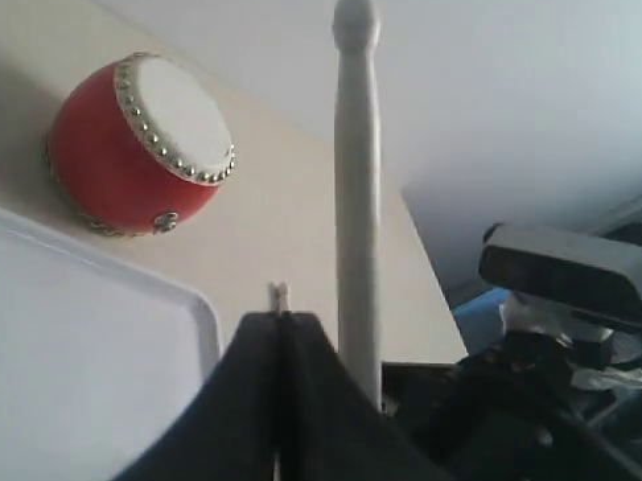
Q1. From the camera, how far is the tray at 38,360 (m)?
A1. 0.423

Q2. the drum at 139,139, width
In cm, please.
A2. 14.1

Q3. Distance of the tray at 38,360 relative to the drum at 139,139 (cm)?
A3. 16.2

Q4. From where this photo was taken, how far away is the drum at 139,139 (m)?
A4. 0.469

